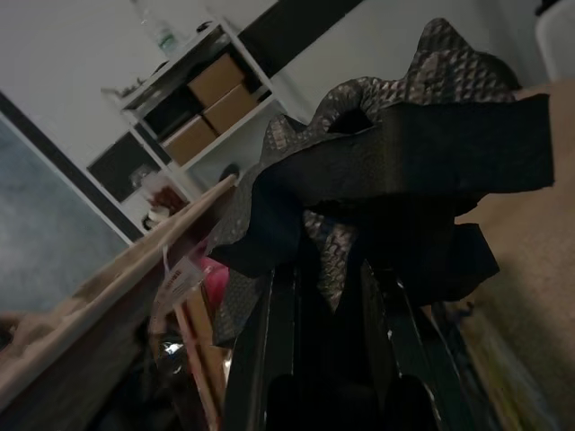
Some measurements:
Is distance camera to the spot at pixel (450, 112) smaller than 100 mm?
Yes
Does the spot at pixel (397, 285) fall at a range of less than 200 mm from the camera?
Yes
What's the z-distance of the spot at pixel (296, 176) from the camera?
93 mm
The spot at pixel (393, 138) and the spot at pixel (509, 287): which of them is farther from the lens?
The spot at pixel (509, 287)
